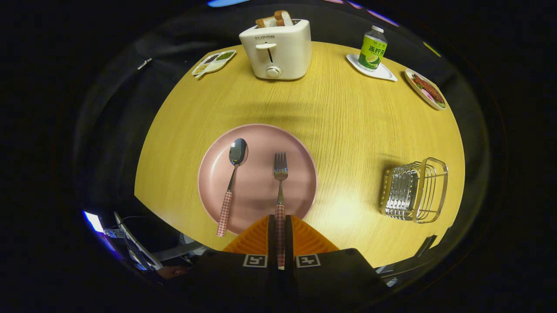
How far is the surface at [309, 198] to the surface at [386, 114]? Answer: 266 mm
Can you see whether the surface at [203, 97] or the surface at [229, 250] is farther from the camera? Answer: the surface at [203, 97]
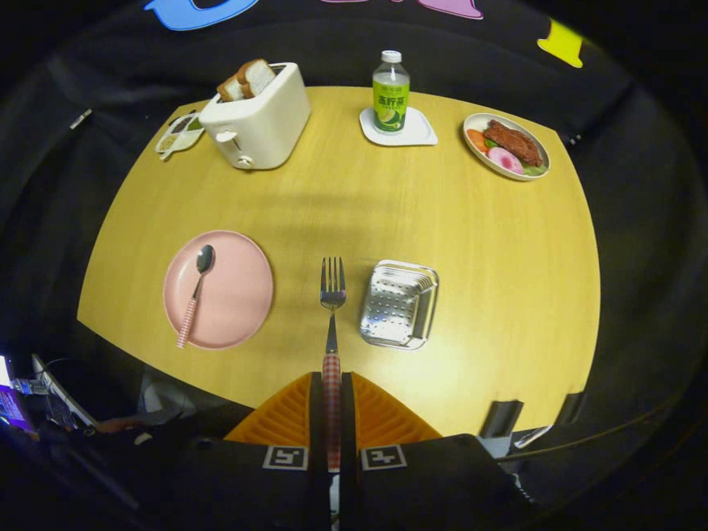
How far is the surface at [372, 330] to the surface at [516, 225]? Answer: 313 mm
